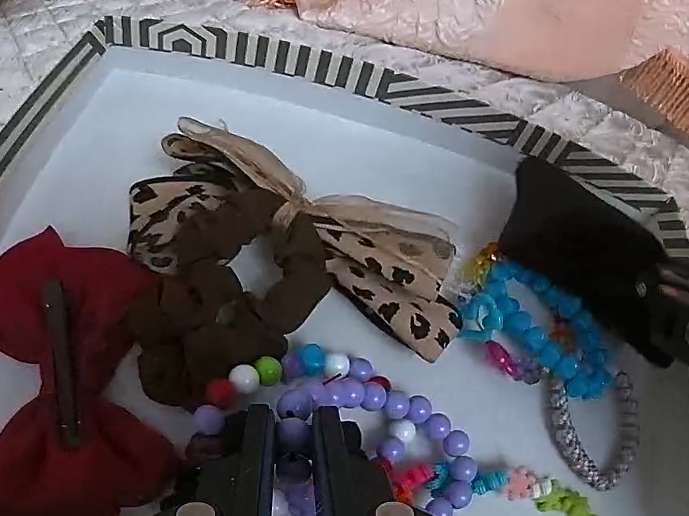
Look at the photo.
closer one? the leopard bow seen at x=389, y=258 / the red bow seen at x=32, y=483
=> red bow
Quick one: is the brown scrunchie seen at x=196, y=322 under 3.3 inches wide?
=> yes
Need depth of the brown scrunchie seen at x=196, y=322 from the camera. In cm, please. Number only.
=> 15.1
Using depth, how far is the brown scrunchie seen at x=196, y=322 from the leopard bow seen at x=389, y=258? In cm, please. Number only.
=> 6.9
